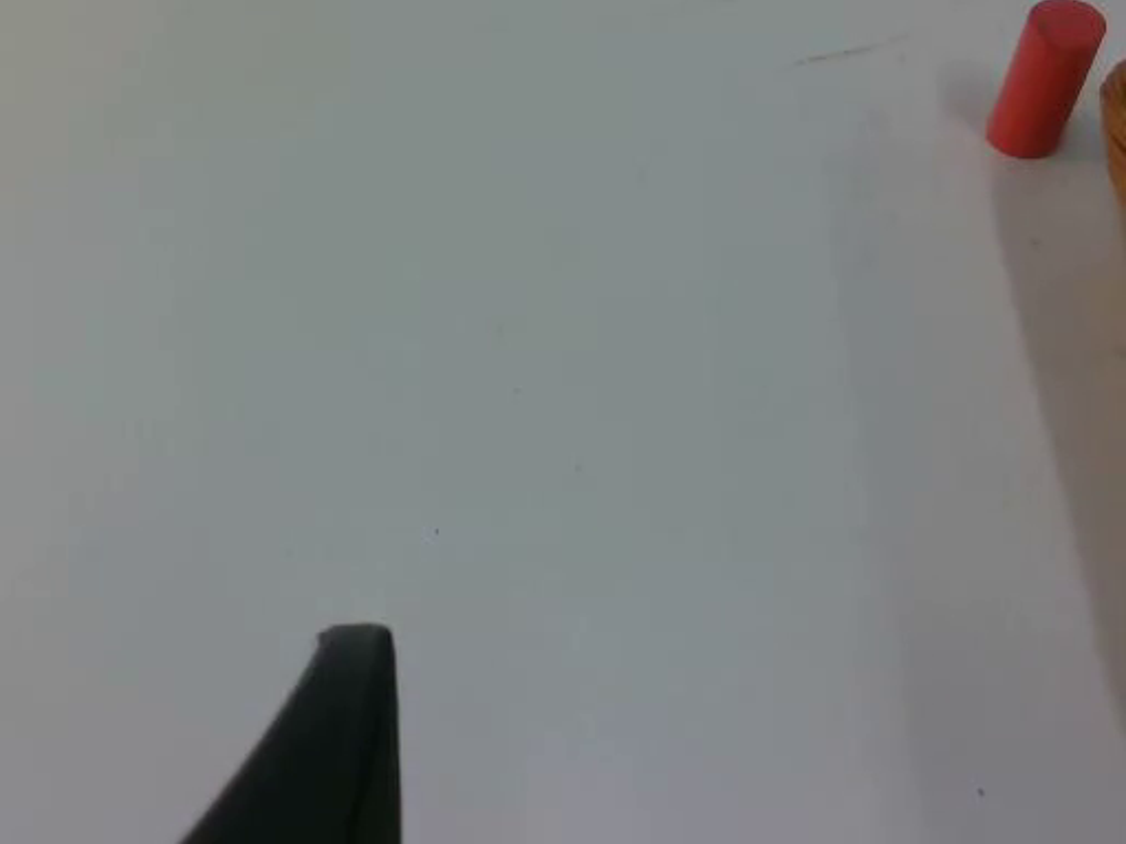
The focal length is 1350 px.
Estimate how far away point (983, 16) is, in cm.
64.2
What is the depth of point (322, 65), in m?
0.643
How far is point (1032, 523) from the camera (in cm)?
45.8
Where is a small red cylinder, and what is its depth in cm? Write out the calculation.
Location: (1065, 29)
Edge pixels: (1017, 156), (1075, 1)
Apparent span = sqrt((1075 - 1017)**2 + (156 - 1)**2) = 165 px
Physical span ~ 6.5 cm
Distance from the camera = focal length * physical span / apparent span = 1350 * 6.5 / 165 = 53.2 cm
